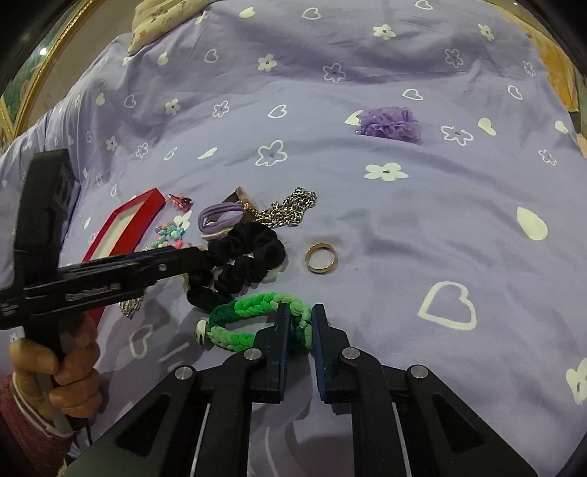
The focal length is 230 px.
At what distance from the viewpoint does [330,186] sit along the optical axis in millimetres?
206

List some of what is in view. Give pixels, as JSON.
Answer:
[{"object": "green braided bracelet", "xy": [257, 321]}]

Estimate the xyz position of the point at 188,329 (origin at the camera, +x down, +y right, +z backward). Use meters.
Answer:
(0.062, -0.088, -0.159)

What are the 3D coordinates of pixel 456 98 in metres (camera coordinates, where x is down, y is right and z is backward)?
(-0.271, 0.280, -0.256)

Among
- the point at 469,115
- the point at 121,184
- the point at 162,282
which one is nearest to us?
the point at 162,282

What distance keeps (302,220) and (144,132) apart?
1.749ft

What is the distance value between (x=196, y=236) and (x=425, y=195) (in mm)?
226

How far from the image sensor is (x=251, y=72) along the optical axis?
0.356m

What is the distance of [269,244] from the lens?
0.545 feet

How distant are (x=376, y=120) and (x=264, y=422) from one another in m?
0.289

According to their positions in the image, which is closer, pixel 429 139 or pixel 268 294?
pixel 268 294

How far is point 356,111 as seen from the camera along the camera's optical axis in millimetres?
289

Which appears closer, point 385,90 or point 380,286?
point 380,286

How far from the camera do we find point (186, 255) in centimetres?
15.0

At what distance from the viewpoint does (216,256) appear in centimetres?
17.6

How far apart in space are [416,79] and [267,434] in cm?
50.8

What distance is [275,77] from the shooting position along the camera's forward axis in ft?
1.162

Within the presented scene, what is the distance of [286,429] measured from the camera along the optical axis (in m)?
0.092
